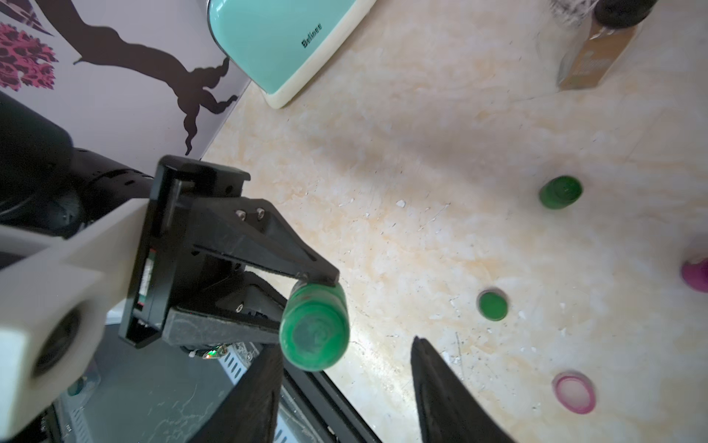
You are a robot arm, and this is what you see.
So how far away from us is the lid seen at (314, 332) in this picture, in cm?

11.7 centimetres

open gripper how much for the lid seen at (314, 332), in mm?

33 millimetres

